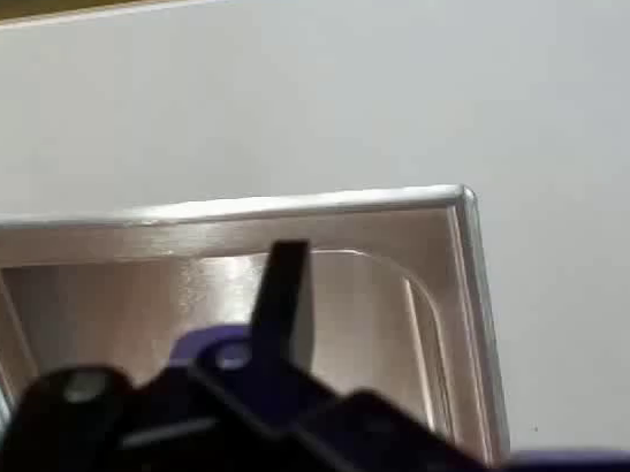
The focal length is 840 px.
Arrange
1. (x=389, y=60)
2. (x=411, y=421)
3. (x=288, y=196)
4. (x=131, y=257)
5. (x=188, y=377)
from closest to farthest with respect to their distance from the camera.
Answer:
(x=411, y=421), (x=188, y=377), (x=389, y=60), (x=288, y=196), (x=131, y=257)

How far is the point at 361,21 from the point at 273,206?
0.366 feet

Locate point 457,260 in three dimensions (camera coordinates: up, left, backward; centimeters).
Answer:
(-1.2, -7.3, -42.6)

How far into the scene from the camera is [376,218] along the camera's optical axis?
1.418 feet

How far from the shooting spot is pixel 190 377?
116mm

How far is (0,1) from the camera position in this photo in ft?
1.762

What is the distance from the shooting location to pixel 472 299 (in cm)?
43.1

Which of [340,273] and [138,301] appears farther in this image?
[138,301]

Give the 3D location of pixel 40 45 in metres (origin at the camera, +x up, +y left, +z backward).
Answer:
(0.101, 0.143, -0.452)

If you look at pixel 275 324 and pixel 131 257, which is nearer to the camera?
pixel 275 324

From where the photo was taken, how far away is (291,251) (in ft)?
0.493

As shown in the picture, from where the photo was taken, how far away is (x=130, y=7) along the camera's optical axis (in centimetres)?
42.9

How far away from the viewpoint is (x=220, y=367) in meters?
0.115

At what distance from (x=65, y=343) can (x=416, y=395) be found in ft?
0.867

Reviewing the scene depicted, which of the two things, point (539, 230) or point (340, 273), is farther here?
point (340, 273)

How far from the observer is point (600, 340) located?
1.385ft

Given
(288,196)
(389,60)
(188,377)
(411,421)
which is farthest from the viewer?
(288,196)

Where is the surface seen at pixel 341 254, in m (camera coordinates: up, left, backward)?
(-0.010, -0.015, -0.450)

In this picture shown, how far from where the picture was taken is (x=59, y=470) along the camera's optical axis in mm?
98

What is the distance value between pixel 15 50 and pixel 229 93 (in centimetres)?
12.2

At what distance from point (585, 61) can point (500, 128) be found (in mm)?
50

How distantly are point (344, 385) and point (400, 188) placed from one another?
0.137 metres

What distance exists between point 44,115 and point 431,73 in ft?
0.709
